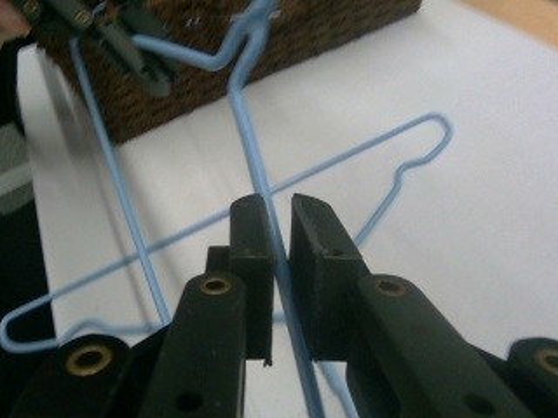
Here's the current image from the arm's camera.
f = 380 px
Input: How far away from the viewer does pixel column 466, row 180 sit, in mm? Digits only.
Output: 305
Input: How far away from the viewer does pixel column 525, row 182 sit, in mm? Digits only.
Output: 299
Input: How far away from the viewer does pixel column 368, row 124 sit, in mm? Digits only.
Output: 348
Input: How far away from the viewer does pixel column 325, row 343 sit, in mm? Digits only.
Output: 78
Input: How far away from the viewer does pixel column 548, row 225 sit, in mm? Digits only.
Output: 277
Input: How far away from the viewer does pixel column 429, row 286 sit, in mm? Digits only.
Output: 259
